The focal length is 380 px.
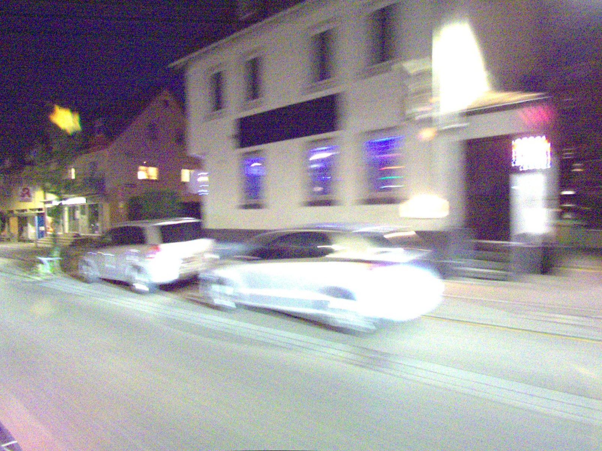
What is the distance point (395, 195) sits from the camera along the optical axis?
364 inches

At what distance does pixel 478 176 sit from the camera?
10207 mm

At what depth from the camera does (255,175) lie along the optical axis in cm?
1207

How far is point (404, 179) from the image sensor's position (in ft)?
29.9

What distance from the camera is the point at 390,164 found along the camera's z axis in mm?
9454

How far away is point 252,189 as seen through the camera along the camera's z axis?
1231 centimetres

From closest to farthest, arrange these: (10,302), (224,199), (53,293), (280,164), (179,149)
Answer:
1. (10,302)
2. (53,293)
3. (280,164)
4. (224,199)
5. (179,149)

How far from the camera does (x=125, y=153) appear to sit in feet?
86.0

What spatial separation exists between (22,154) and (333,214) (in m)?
49.7

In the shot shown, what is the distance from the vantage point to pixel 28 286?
9867mm

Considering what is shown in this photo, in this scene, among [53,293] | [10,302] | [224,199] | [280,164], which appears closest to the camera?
[10,302]

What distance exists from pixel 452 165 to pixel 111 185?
2379 centimetres

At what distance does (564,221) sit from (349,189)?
22.0 feet

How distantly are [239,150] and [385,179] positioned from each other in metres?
5.26

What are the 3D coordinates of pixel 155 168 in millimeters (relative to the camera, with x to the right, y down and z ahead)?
(-11266, -4280, 28320)

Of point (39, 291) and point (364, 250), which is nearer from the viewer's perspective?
point (364, 250)

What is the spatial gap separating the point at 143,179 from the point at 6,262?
11.5m

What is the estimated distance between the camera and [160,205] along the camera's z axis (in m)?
14.9

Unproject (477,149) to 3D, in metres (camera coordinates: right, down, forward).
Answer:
(4.59, -1.94, 10.13)

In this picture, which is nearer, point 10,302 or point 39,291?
point 10,302

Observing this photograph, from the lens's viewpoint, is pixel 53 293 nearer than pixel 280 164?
Yes

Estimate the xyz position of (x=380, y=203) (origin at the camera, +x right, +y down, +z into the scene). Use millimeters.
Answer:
(1954, -530, 9431)

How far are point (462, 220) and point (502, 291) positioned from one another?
2.00 m
